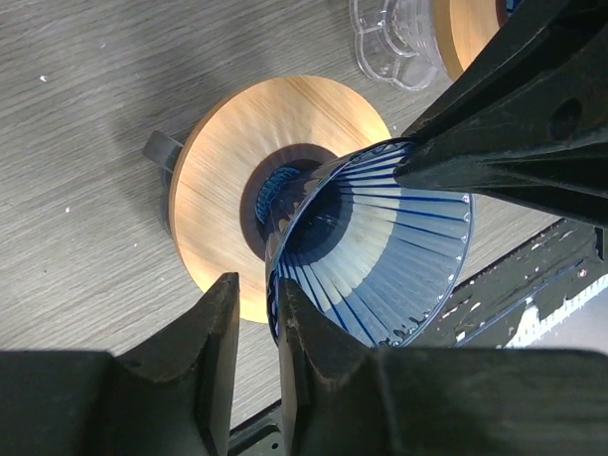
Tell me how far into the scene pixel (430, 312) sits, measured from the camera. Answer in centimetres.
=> 17.6 cm
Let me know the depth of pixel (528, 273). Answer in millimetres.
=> 473 mm
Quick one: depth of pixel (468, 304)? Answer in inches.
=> 17.3 in
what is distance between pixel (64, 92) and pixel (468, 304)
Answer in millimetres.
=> 395 mm
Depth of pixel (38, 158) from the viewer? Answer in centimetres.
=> 22.5 cm
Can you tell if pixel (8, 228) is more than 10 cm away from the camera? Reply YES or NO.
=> YES
